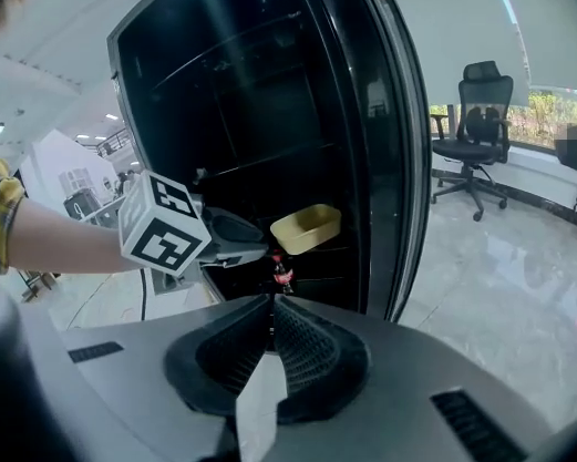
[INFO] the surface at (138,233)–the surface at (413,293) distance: 84.4 cm
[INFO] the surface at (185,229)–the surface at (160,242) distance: 2.7 cm
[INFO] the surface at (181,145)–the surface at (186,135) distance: 2.6 cm
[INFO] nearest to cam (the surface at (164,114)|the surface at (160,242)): The surface at (160,242)
